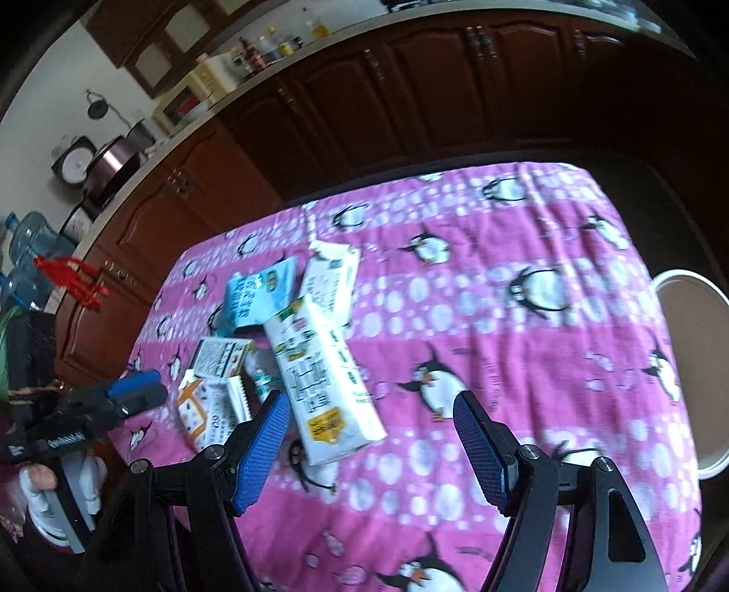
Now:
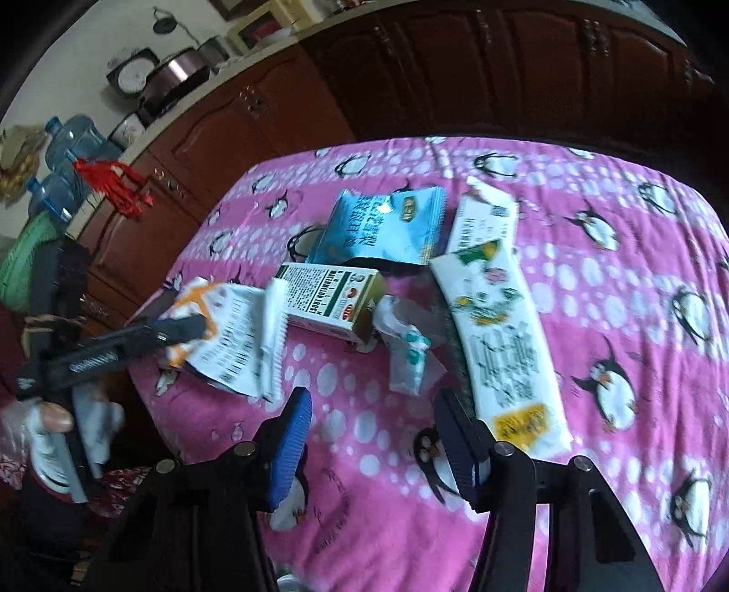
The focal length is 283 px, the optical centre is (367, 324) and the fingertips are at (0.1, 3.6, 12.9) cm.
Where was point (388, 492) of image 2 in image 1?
[272, 488]
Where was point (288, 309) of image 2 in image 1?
[203, 374]
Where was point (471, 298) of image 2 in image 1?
[285, 343]
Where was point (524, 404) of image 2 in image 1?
[325, 408]
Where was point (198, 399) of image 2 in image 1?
[158, 448]
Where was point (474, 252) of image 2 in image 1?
[287, 311]
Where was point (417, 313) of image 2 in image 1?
[267, 359]
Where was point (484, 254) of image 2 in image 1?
[293, 310]
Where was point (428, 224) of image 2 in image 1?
[285, 290]
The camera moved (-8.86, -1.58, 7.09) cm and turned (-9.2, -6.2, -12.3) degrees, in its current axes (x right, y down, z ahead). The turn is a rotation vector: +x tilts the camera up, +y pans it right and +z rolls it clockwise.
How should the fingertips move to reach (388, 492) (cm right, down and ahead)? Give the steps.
In image 1: (272, 488)
Lens distortion: too large to triangulate
Depth ≈ 14.7 cm
Right of the camera ≈ 1.2 cm
Down from the camera ≈ 10.0 cm
From the fingertips = (right, down, depth) − fingertips = (1.2, 10.0, 14.7) − (0.1, 3.6, 12.9) = (1.1, 6.4, 1.8) cm
Is that point where the fingertips would close? no
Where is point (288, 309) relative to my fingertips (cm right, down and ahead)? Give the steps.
In image 1: (203, 374)
Lens distortion: too large to triangulate
Depth ≈ 21.9 cm
Right of the camera ≈ -6.3 cm
Down from the camera ≈ -1.2 cm
From the fingertips = (right, down, depth) − fingertips = (-6.3, -1.2, 21.9) − (0.1, 3.6, 12.9) = (-6.4, -4.8, 9.0) cm
Is that point where the fingertips would close? no
